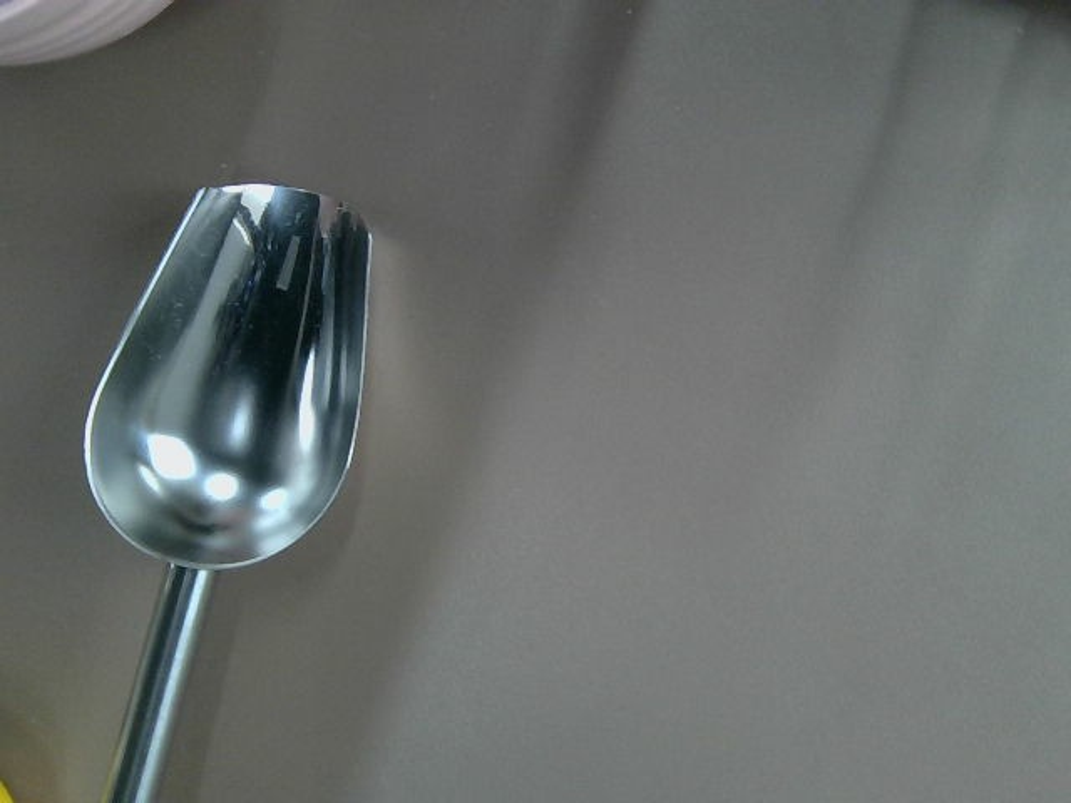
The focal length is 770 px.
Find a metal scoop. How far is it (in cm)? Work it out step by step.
Position in the image: (221, 427)
Opposite edges: (85, 437), (296, 538)
Apparent size = sqrt((296 - 85)**2 + (538 - 437)**2) = 234 px
True size ~ 8.4 cm
Distance from the camera = focal length * true size / apparent size = 770 * 8.4 / 234 = 27.6 cm
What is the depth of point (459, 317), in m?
0.310
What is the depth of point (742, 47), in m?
0.296
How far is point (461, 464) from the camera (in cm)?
31.4
